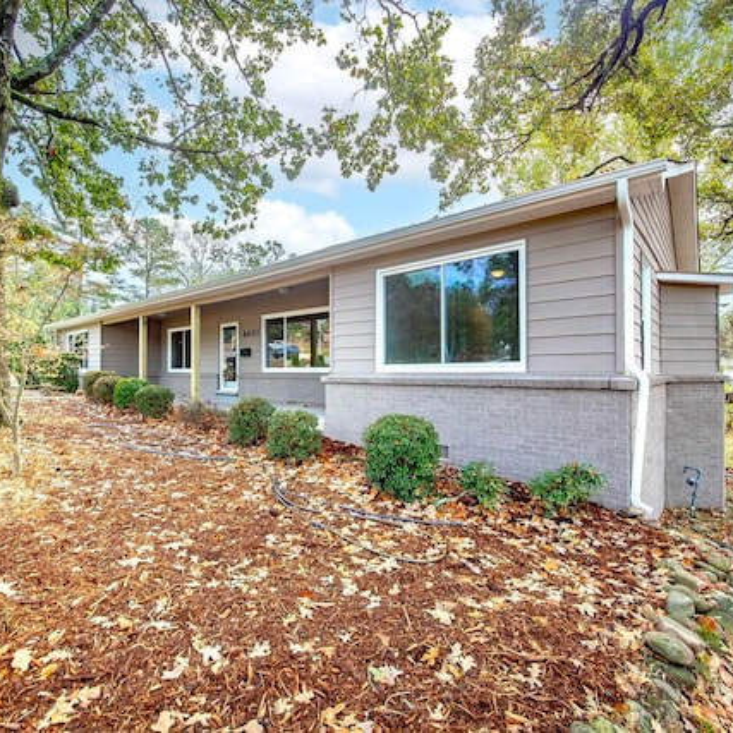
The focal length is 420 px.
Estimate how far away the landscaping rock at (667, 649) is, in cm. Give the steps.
Endpoints: (645, 634), (695, 664)
Physical size ≈ 33.0 cm
Size in pixels = √((695 - 645)² + (664 - 634)²) = 58 px
Distance from the camera = focal length · physical size / size in pixels = 420 · 33.0 / 58 = 239.0 cm
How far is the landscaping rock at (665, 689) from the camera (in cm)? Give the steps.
Endpoints: (652, 678), (680, 704)
Physical size ≈ 19.4 cm
Size in pixels = √((680 - 652)² + (704 - 678)²) = 38 px
Distance from the camera = focal length · physical size / size in pixels = 420 · 19.4 / 38 = 214.4 cm
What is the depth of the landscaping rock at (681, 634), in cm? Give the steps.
Endpoints: (655, 619), (705, 648)
Physical size ≈ 35.9 cm
Size in pixels = √((705 - 655)² + (648 - 619)²) = 58 px
Distance from the camera = focal length · physical size / size in pixels = 420 · 35.9 / 58 = 260.0 cm
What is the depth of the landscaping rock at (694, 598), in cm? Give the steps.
Endpoints: (672, 584), (711, 610)
Physical size ≈ 33.0 cm
Size in pixels = √((711 - 672)² + (610 - 584)²) = 47 px
Distance from the camera = focal length · physical size / size in pixels = 420 · 33.0 / 47 = 294.9 cm
